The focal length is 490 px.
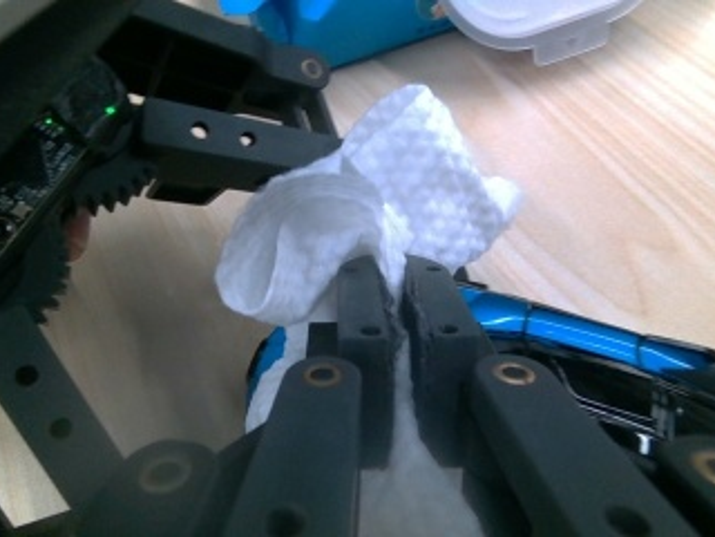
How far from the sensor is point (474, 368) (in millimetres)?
70

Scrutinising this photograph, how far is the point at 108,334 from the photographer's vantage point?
152 mm

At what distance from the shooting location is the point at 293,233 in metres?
0.089

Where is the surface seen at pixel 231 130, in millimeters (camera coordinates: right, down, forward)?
(-26, -28, 100)

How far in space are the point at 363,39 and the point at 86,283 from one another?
0.132 meters

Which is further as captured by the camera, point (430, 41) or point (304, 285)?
point (430, 41)

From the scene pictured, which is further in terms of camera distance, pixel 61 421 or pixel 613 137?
pixel 613 137

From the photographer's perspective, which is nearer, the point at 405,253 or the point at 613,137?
the point at 405,253

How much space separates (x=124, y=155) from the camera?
0.092 metres

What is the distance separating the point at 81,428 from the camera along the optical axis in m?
0.078

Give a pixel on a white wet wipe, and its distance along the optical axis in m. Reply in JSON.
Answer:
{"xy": [365, 229], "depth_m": 0.088}

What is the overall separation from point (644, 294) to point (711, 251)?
2.5 cm

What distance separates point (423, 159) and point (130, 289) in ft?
0.376

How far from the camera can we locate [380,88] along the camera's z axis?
18.7cm

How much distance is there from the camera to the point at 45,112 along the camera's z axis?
7.5cm

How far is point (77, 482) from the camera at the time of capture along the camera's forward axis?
0.077 meters

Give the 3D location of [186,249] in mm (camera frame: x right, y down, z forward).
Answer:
(-58, -6, 164)

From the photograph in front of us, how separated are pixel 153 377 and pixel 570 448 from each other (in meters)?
0.124
